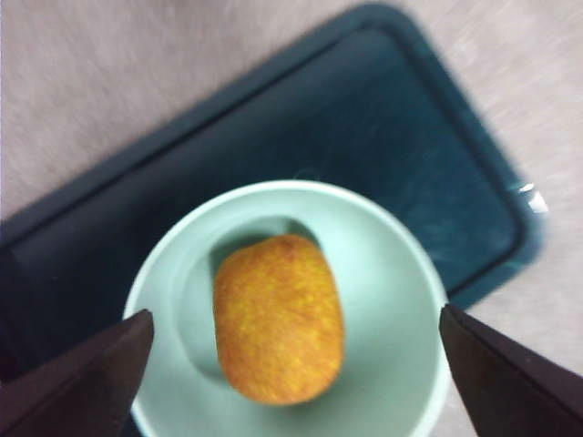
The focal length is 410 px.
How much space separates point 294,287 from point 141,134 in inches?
4.61

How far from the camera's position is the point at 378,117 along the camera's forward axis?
219 mm

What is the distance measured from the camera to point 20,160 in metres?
0.211

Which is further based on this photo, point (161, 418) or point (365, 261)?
point (365, 261)

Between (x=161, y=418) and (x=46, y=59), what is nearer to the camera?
(x=161, y=418)

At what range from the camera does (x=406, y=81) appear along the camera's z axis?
22.1cm

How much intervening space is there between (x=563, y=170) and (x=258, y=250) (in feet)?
0.574

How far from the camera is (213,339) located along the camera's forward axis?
197 millimetres

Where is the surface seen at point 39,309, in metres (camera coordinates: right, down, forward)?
(-0.127, 0.045, 0.204)

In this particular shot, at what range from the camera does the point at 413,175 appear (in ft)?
0.715

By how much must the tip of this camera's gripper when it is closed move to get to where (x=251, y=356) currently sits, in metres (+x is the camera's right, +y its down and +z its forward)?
(-0.019, 0.024, 0.039)

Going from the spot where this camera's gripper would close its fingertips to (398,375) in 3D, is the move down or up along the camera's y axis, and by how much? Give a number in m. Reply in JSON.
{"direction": "down", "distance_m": 0.036}

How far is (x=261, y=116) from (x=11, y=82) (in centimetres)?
13.0

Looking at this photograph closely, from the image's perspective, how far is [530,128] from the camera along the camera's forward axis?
22.8 centimetres

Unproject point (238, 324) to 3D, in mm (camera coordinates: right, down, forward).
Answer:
(-24, 42, 164)

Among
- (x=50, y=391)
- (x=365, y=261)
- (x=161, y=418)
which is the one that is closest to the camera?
(x=50, y=391)

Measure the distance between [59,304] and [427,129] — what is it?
20.7 cm

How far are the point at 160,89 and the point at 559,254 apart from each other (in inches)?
9.06

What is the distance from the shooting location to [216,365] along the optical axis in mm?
195

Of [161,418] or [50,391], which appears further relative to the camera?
[161,418]

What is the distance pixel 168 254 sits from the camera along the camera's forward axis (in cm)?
16.3

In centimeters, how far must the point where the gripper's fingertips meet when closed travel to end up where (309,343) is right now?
4.5

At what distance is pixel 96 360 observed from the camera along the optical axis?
0.307 ft

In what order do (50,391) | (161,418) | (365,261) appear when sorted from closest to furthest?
(50,391) → (161,418) → (365,261)

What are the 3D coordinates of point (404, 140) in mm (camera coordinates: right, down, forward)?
(56, -42, 219)

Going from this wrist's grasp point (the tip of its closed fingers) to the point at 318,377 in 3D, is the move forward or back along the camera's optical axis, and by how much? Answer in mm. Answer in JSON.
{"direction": "forward", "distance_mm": 42}

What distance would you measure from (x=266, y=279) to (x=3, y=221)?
0.138 meters
